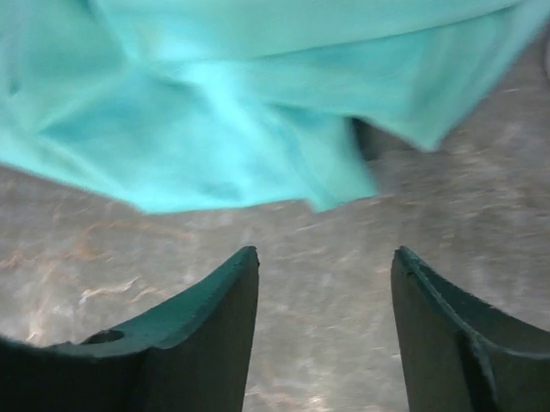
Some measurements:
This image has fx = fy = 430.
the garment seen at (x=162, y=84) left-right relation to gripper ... Left
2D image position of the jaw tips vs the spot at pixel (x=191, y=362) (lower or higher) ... Higher
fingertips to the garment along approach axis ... 89 millimetres
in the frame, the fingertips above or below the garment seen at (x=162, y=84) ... Below
